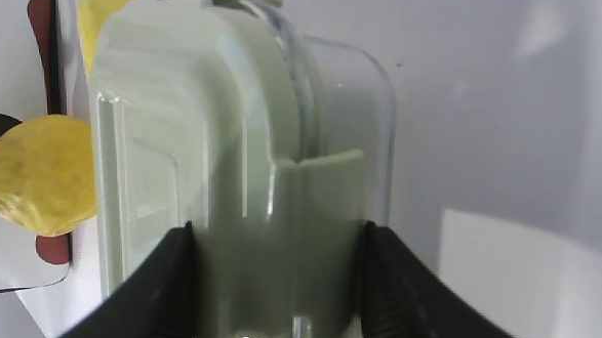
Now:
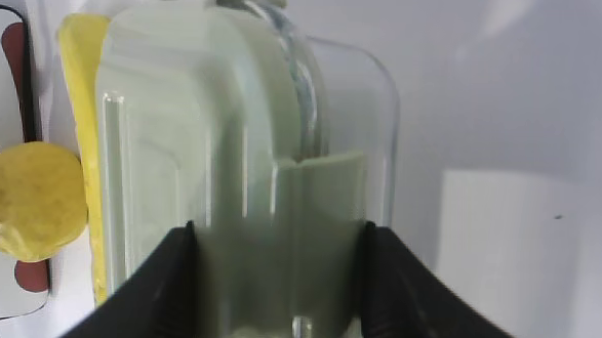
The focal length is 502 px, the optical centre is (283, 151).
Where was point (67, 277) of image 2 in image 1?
[87, 251]
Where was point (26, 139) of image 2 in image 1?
[49, 111]
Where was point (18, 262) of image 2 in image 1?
[38, 236]
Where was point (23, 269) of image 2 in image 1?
[43, 242]
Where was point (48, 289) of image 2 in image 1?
[69, 262]
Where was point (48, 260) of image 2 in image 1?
[69, 234]
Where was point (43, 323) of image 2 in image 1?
[64, 295]
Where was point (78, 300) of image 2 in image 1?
[96, 276]
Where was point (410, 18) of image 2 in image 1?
out of view
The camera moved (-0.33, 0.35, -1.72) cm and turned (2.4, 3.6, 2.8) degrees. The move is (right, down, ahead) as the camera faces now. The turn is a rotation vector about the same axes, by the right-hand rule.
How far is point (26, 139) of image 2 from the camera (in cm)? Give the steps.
Same point in image 1: (49, 111)
Lens distortion: small
Without the rotation = (49, 111) rotated by (-2.4, -3.6, -2.8) degrees = (9, 144)
Shift in x = 9 - 26 = -17 px
Pixels from centre = 9 - 283 = -274 px
Depth = (focal length * move right - pixels from centre * move ahead) / shift = (502 * (-0.33) - (-274) * (-1.72)) / (-17) = (-165.66 - 471.28) / (-17) = -636.94 / (-17) = 37.5 cm
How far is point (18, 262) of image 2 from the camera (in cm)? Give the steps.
Same point in image 1: (38, 236)
Lens distortion: small
Without the rotation = (38, 236) rotated by (-2.4, -3.6, -2.8) degrees = (1, 274)
Shift in x = 1 - 18 = -17 px
Pixels from centre = 1 - 283 = -282 px
Depth = (focal length * move right - pixels from centre * move ahead) / shift = (502 * (-0.33) - (-282) * (-1.72)) / (-17) = (-165.66 - 485.04) / (-17) = -650.7 / (-17) = 38.3 cm
